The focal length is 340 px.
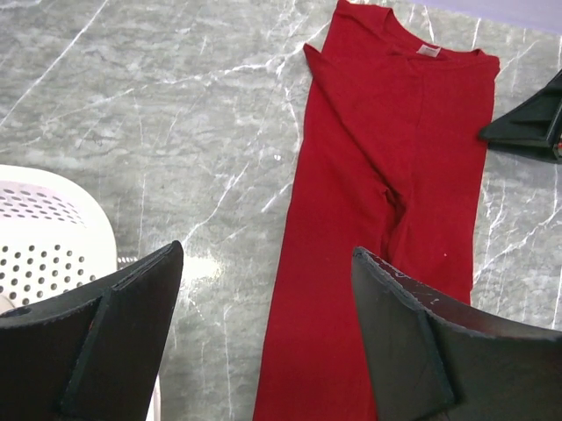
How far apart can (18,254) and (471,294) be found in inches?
18.42

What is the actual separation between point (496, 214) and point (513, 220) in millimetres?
25

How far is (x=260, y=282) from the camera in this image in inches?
13.73

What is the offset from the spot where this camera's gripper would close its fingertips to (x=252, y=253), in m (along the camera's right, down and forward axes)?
(-0.022, 0.025, 0.206)

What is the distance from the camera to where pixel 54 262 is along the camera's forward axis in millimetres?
311

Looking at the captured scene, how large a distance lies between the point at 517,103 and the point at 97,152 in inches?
21.72

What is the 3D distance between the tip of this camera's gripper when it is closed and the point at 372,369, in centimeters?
6.1

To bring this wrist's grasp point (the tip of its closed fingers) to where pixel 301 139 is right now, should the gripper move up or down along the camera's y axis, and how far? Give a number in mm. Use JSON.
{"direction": "up", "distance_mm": 103}

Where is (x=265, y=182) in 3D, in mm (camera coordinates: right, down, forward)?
(-15, -33, 378)

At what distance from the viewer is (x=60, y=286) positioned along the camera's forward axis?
0.307 metres

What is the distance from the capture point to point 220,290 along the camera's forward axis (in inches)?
13.35

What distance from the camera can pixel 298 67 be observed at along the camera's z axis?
0.427m

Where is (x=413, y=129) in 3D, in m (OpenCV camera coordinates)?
(0.166, -0.104, 0.425)

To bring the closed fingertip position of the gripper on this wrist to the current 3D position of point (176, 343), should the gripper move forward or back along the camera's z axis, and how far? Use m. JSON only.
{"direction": "forward", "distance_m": 0.169}

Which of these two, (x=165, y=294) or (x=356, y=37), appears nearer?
(x=165, y=294)

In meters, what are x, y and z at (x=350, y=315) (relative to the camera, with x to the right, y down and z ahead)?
(0.073, 0.106, 0.353)

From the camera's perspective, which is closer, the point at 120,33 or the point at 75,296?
the point at 75,296

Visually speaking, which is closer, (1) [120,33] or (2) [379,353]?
(2) [379,353]

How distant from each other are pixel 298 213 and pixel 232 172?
3.32 inches

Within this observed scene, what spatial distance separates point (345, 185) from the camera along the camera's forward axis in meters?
0.391

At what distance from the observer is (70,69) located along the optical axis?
0.368 metres

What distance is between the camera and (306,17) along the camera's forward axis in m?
0.450

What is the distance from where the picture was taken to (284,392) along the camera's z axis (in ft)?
1.057

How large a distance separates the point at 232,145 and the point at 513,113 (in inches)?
12.89

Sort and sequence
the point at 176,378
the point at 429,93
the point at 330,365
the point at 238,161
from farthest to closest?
the point at 429,93 → the point at 238,161 → the point at 330,365 → the point at 176,378

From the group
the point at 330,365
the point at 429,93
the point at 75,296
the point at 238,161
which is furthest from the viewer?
the point at 429,93

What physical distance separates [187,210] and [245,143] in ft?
0.328
